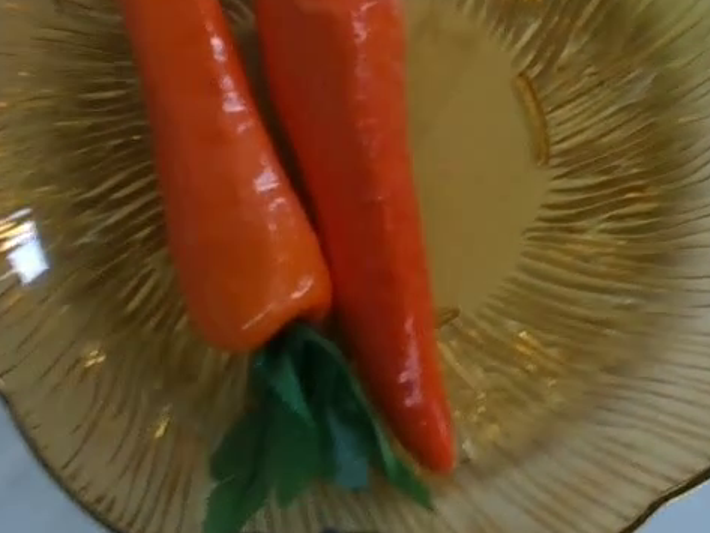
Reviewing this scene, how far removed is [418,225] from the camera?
352 mm

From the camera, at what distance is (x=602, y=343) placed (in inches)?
14.80

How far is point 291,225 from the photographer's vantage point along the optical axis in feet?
1.11

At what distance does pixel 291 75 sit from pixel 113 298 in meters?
0.08

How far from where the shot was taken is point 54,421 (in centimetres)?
34.2

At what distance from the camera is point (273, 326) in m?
0.34

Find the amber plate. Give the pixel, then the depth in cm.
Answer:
[661, 236], 37.7 cm

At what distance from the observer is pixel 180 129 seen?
1.112 feet

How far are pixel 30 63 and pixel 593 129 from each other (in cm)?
15.4

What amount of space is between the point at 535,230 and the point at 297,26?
0.09 metres

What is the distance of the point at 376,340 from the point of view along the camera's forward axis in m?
0.34

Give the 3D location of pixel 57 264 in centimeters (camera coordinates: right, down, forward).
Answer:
(-8.0, 0.0, 36.0)

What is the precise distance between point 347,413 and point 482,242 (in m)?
0.07

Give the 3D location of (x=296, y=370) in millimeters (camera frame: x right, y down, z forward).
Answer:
(-15, 26, 344)

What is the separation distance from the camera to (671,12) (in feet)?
1.23
